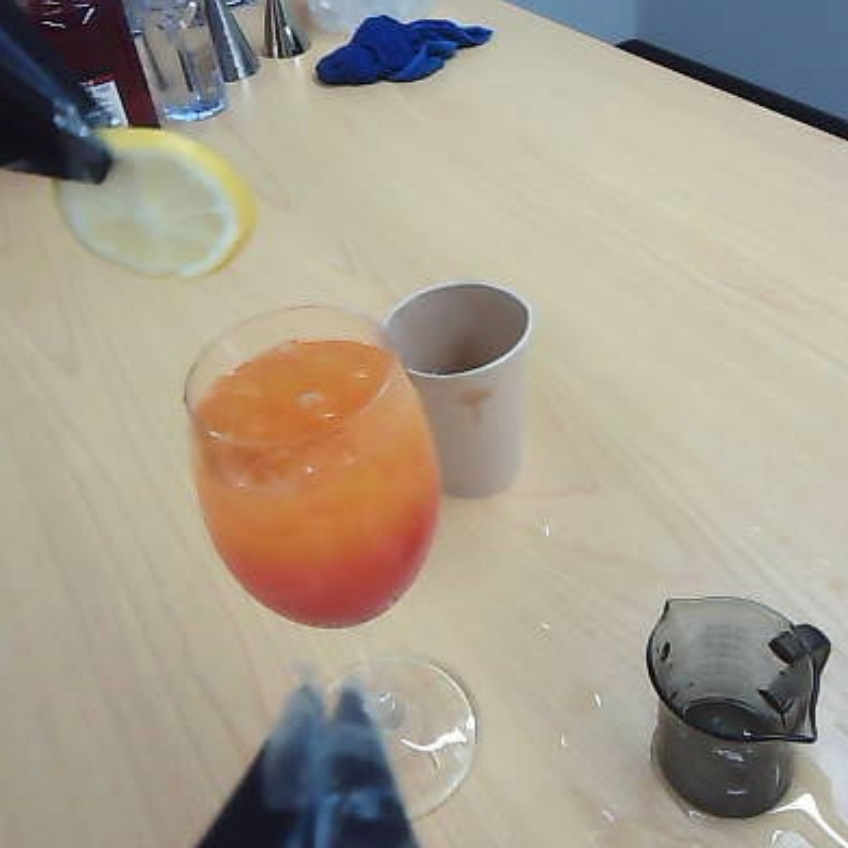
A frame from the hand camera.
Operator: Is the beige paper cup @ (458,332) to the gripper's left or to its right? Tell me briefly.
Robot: Easy: right.
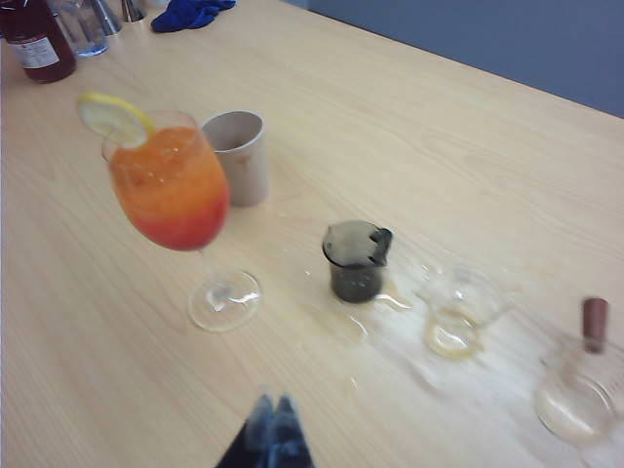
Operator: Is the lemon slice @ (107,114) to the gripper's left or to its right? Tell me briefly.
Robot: Easy: left.
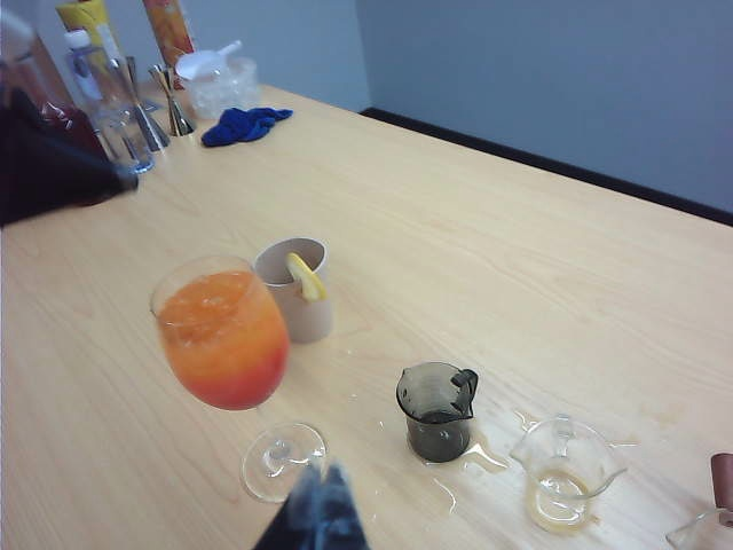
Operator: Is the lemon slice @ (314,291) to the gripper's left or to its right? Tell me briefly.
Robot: Easy: left.
